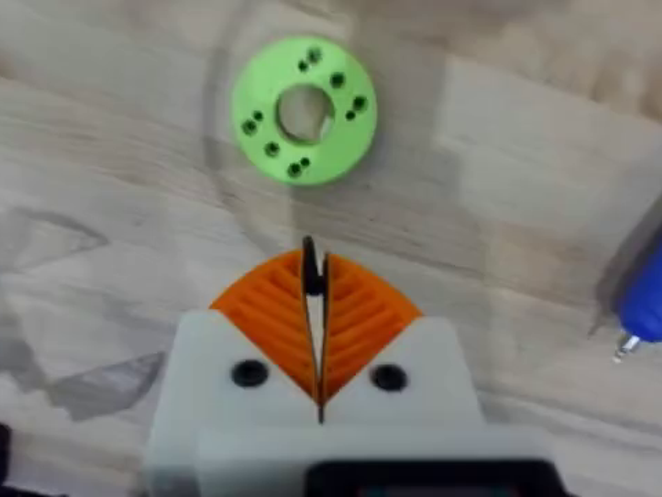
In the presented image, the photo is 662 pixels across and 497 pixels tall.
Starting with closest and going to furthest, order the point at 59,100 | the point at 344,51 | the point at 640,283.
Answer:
1. the point at 344,51
2. the point at 59,100
3. the point at 640,283

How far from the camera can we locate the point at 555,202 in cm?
35.8

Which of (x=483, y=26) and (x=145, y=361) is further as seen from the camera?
(x=145, y=361)

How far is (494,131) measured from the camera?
33.7 cm

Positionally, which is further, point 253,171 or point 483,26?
point 253,171

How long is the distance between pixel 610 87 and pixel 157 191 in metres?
0.30

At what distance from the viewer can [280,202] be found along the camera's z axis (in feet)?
1.16

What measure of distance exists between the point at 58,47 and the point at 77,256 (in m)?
0.15

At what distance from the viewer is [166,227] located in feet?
1.18

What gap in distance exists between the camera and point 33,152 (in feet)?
1.09

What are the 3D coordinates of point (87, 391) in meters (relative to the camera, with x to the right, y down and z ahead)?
(-0.205, 0.120, 0.416)

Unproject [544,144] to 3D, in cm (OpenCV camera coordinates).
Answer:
(14.1, -6.9, 34.1)

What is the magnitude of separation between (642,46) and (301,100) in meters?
0.21

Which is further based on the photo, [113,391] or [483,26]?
[113,391]

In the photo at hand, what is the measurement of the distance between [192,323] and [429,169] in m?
0.24

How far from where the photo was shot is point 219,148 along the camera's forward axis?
0.34 m

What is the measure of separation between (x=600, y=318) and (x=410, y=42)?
0.25 meters

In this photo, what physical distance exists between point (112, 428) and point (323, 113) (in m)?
0.32

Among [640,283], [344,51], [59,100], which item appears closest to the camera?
[344,51]

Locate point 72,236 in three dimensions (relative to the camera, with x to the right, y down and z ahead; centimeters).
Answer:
(-18.9, -0.9, 36.0)

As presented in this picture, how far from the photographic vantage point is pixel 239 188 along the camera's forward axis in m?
0.35

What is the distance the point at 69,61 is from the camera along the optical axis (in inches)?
12.18

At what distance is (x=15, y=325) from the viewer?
1.279ft
